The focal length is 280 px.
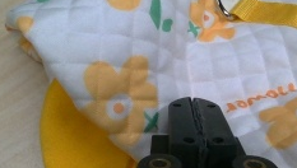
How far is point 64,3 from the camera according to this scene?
9.4cm

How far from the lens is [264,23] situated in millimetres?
130

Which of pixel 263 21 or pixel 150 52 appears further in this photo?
pixel 263 21

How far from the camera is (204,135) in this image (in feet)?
0.269

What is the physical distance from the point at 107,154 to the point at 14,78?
65 millimetres

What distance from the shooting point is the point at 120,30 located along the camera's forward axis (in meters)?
0.093

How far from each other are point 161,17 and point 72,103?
0.148ft

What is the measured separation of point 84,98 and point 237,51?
0.068m

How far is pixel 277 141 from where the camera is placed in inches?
3.49

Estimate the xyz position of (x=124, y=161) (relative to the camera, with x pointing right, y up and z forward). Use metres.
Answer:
(-0.008, -0.027, 0.094)

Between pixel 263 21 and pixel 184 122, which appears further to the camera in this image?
pixel 263 21

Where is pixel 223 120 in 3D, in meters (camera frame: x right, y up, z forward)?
(0.024, -0.012, 0.088)

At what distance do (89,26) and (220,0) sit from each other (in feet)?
0.260

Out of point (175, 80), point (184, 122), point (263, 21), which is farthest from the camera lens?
point (263, 21)

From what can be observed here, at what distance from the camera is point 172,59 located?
0.111 m

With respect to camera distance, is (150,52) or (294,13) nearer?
(150,52)

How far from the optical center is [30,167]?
110 millimetres

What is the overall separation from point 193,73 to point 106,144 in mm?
46

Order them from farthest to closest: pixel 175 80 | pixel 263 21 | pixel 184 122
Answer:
pixel 263 21 → pixel 175 80 → pixel 184 122

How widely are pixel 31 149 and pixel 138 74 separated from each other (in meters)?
0.057

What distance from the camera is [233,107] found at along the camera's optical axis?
0.102 m

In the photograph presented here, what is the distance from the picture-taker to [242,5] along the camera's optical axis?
0.464 feet

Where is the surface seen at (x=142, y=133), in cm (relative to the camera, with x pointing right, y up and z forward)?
(-0.2, -1.7, 9.3)
